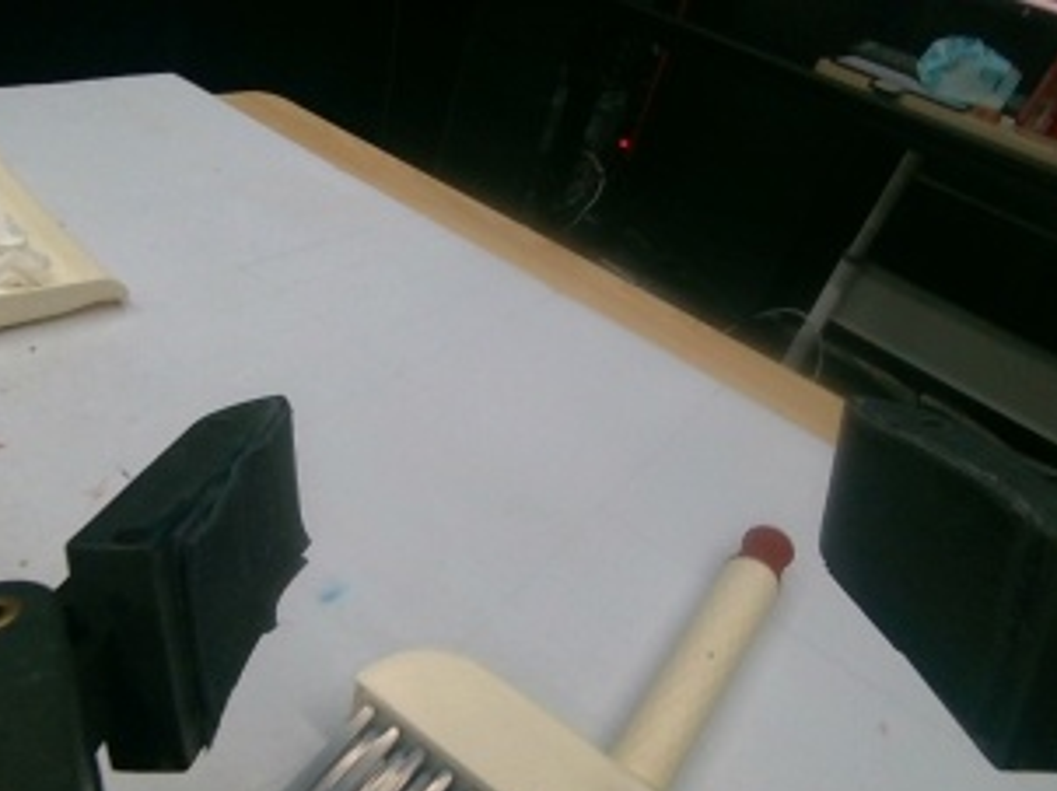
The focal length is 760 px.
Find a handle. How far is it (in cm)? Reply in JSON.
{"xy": [698, 659], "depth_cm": 25.9}
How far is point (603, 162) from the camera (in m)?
2.025
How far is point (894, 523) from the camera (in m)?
0.086
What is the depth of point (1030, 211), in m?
1.377
